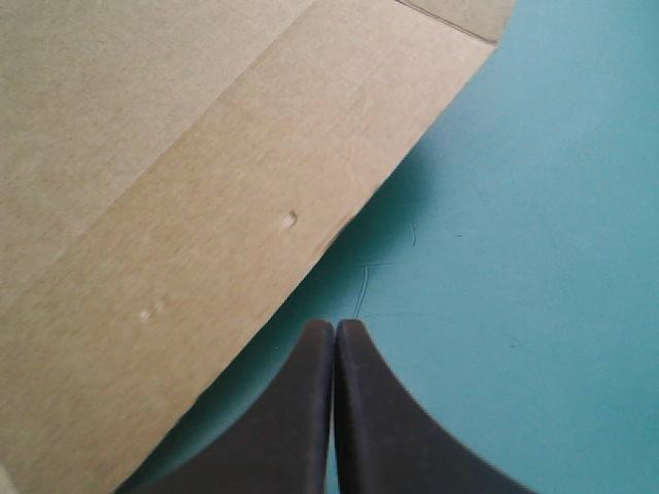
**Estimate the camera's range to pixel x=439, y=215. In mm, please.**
278 mm

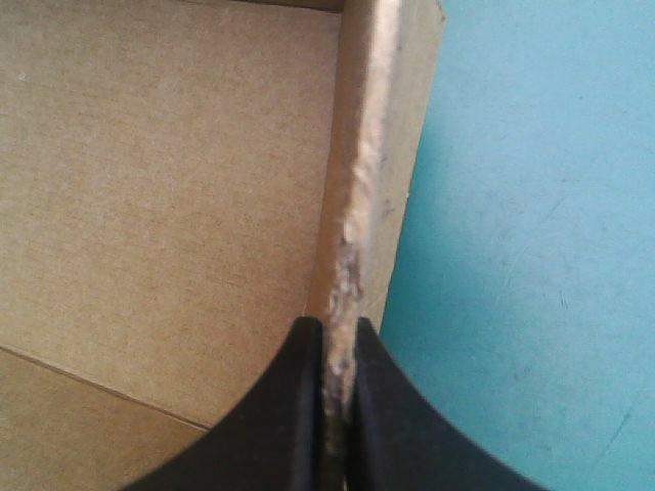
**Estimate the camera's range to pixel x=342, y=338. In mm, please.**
105 mm

